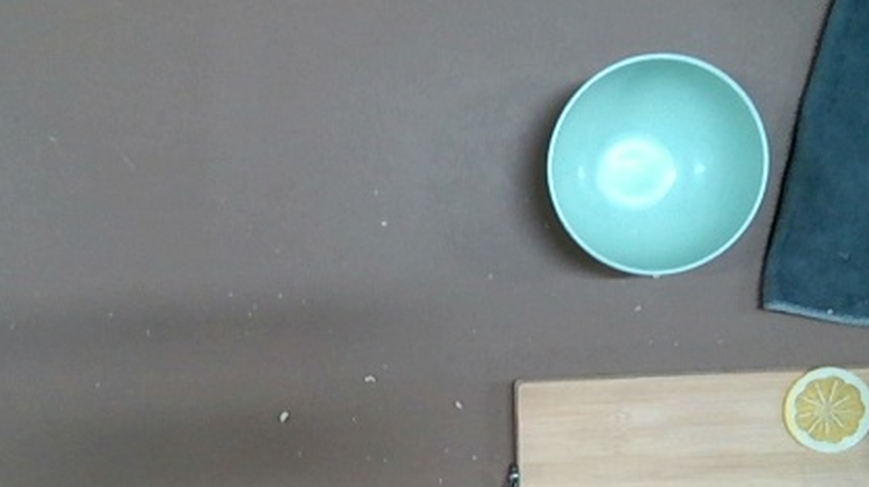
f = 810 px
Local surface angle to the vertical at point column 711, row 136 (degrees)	44
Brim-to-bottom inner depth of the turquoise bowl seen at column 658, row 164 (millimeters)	41
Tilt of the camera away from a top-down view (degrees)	3
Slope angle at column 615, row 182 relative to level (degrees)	7
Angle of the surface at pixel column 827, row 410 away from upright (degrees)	89
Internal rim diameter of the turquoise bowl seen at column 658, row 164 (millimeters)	123
